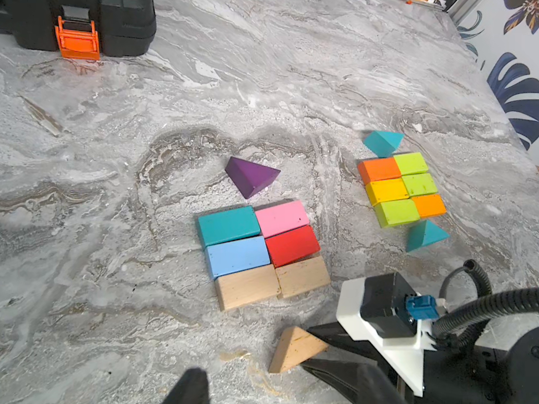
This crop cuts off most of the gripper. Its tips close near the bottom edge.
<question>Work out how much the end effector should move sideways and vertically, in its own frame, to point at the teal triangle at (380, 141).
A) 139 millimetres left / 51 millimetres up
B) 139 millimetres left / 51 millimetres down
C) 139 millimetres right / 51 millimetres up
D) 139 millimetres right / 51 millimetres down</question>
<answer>D</answer>
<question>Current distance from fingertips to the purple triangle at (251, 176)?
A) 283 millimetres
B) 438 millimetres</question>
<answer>A</answer>
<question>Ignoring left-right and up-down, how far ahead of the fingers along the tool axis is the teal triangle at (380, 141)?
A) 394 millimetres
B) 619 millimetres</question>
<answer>A</answer>
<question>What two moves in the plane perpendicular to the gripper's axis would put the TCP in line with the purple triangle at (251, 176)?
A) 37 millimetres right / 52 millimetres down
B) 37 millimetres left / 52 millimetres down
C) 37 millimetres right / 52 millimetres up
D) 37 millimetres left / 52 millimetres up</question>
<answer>B</answer>
